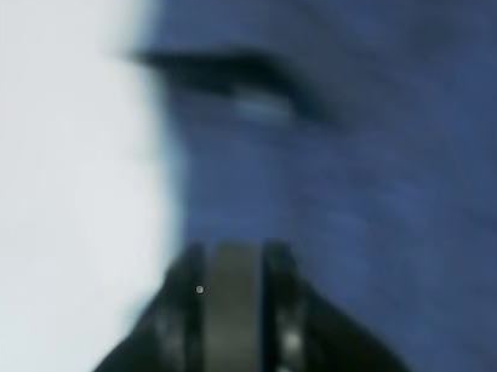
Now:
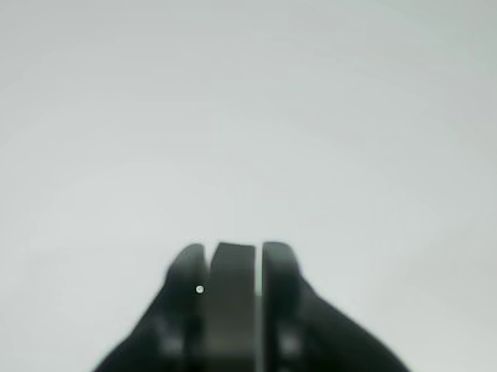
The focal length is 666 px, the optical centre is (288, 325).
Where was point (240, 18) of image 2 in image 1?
out of view
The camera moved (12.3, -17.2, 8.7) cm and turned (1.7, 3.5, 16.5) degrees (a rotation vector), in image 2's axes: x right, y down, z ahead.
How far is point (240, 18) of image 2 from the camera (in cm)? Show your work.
Match in image 1: out of view, so can't triangulate
Depth by eye ≈ 14.9 cm
